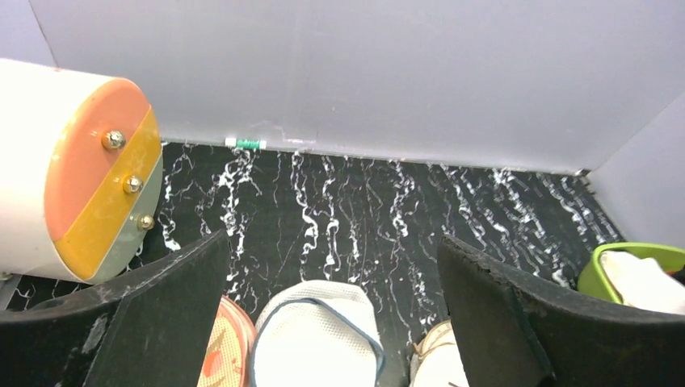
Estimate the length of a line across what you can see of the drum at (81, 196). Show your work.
Real size ≈ 22.1 cm
Opposite edges: (81, 72), (81, 281)
Apparent size = 281 − 72 = 209 px
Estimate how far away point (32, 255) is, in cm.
32.6
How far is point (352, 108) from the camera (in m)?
0.690
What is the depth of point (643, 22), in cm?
61.7
